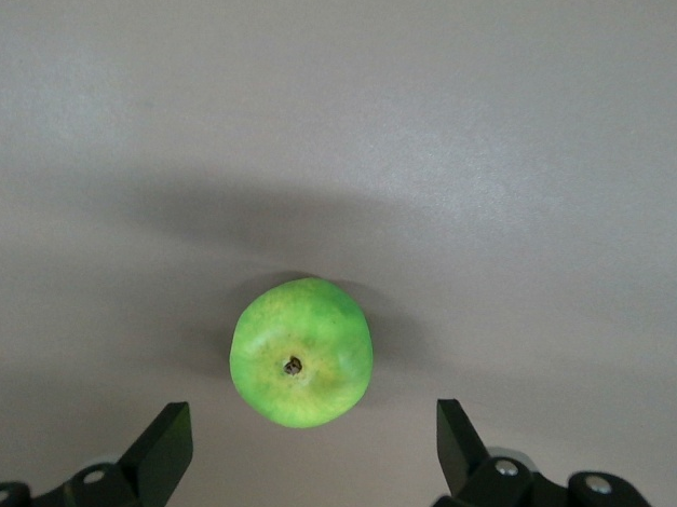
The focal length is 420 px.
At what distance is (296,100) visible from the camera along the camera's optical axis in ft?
0.804

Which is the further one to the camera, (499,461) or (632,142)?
(632,142)

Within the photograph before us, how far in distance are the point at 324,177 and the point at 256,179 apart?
0.041 metres

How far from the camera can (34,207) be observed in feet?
0.857

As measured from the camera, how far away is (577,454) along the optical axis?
26.6cm

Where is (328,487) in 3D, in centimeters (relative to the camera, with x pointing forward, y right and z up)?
(27.8, -0.6, -15.7)

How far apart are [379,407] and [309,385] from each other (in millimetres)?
90

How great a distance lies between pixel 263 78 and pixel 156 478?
0.686 ft

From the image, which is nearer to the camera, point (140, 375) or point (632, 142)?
point (632, 142)

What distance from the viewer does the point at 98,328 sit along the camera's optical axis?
0.270 m

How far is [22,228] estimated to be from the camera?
0.864 feet

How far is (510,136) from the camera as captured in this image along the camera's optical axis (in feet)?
0.794

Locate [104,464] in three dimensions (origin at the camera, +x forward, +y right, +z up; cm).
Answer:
(10.9, -6.2, -5.6)

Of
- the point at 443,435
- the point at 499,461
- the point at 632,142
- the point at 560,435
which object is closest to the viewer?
the point at 499,461

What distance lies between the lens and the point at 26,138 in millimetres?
256

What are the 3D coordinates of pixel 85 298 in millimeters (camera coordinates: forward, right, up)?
(268, -162, -29)

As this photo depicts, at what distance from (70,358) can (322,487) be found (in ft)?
0.615

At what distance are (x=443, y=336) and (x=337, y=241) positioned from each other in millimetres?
89

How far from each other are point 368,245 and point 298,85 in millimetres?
103

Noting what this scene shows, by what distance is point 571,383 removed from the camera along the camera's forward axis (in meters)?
0.260

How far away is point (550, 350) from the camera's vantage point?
258 millimetres

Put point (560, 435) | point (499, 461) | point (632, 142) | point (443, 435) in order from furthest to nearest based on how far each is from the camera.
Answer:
point (560, 435)
point (632, 142)
point (443, 435)
point (499, 461)

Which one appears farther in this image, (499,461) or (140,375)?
(140,375)
